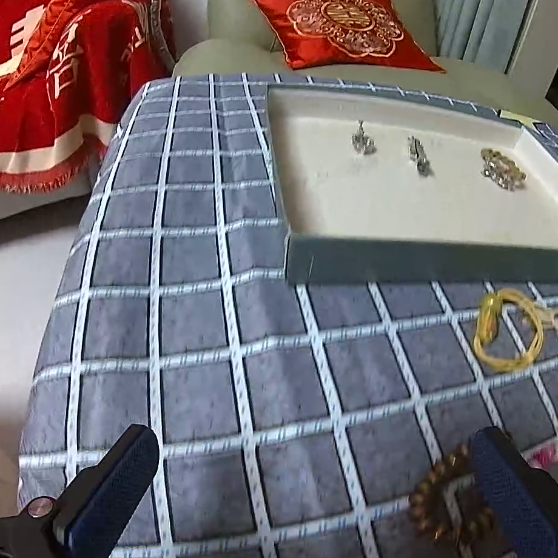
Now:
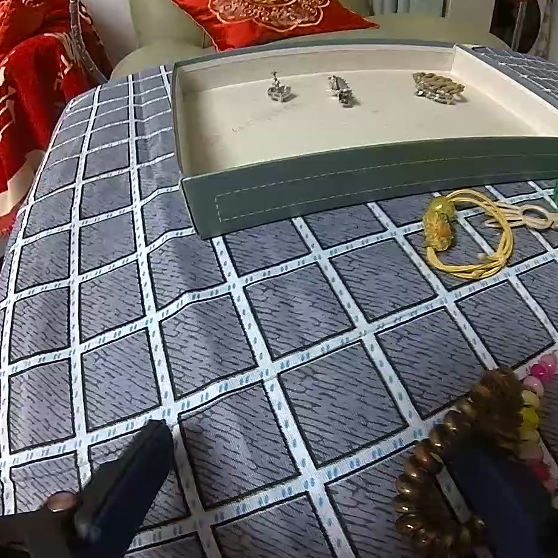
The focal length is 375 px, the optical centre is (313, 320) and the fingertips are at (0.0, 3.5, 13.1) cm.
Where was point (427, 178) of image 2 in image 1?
[483, 269]
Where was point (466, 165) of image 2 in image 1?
[519, 266]
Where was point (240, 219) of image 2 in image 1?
[325, 276]
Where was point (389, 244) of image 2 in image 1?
[445, 328]
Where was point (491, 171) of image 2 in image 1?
[535, 270]
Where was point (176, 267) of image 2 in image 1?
[262, 307]
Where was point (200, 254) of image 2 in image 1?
[285, 299]
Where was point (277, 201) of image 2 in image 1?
[362, 270]
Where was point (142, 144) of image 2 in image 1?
[226, 161]
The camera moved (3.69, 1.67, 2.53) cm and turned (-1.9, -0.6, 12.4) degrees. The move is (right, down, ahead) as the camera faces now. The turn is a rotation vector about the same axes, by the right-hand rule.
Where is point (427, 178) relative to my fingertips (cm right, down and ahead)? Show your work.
Same point in image 1: (483, 269)
Lens distortion: too large to triangulate
Estimated depth ≈ 17.9 cm
Right of the camera ≈ 6.0 cm
Down from the camera ≈ -7.4 cm
From the fingertips = (right, down, depth) - fingertips = (6.0, -7.4, 17.9) - (0.0, 3.5, 13.1) = (6.0, -10.9, 4.8) cm
Would the fingertips close on that exact spot? no
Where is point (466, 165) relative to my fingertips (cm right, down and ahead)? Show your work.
Same point in image 1: (519, 266)
Lens distortion: too large to triangulate
Estimated depth ≈ 17.8 cm
Right of the camera ≈ 8.2 cm
Down from the camera ≈ -8.4 cm
From the fingertips = (right, down, depth) - fingertips = (8.2, -8.4, 17.8) - (0.0, 3.5, 13.1) = (8.2, -11.9, 4.7) cm
Would the fingertips close on that exact spot? no
